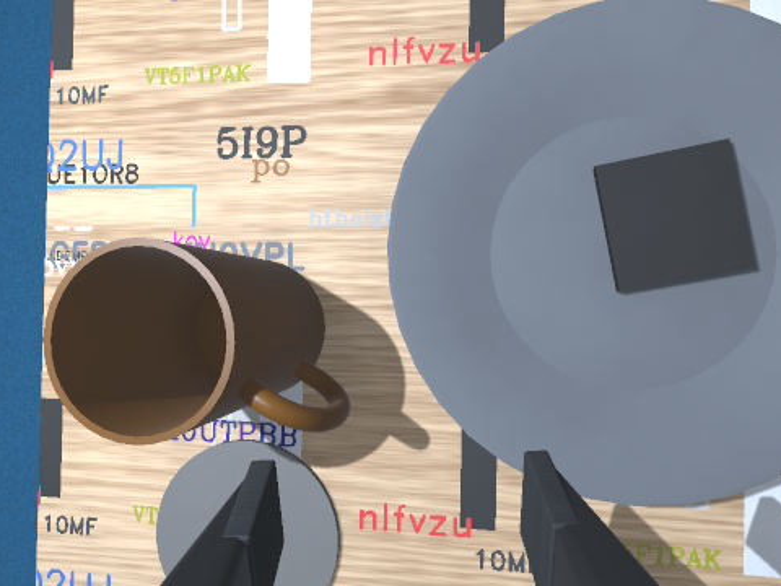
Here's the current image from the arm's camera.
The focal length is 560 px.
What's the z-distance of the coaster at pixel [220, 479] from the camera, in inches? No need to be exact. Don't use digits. twelve inches
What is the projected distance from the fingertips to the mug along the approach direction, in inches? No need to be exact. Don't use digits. seven inches
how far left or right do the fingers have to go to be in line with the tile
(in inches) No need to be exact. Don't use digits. five inches right
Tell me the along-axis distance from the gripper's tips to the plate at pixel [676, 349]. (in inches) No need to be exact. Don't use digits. six inches
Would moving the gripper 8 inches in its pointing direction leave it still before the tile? no
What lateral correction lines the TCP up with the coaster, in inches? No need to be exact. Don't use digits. four inches left
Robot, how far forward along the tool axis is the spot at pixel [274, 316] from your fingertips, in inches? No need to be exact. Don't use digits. five inches
